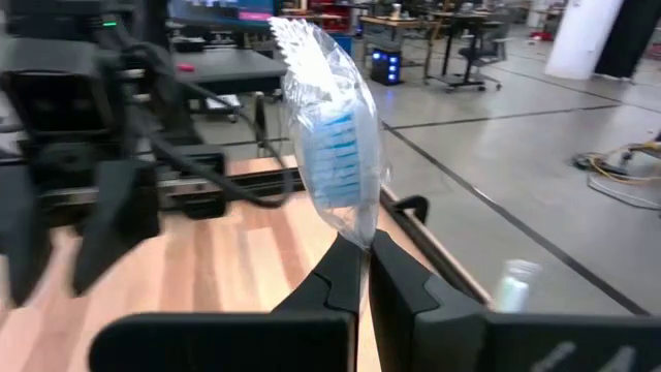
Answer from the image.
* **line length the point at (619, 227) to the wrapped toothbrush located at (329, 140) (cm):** 275
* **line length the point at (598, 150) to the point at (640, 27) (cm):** 306
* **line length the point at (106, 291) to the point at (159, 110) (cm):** 30
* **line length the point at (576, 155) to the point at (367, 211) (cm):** 372
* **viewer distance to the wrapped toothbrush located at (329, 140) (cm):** 10
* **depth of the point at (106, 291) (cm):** 47
